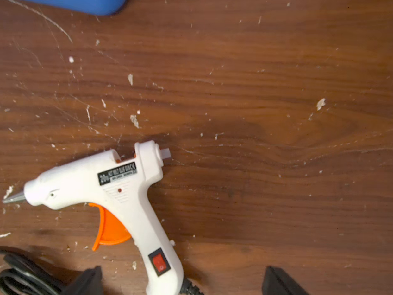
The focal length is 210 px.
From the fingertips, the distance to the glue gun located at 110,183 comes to 9.1 centimeters.
